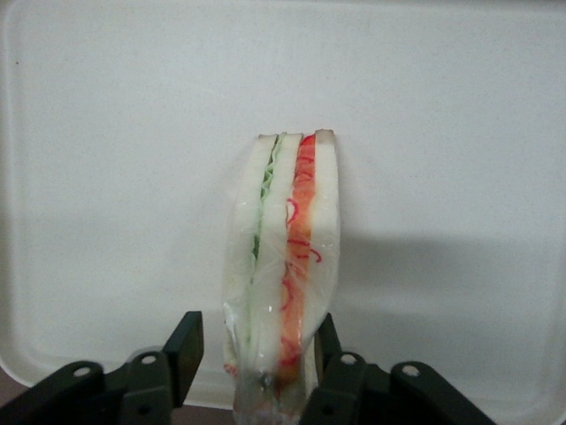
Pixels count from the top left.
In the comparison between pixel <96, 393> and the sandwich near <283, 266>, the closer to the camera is pixel <96, 393>.
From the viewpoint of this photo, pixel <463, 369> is 223 mm away.
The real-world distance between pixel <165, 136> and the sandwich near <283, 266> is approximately 129 mm.
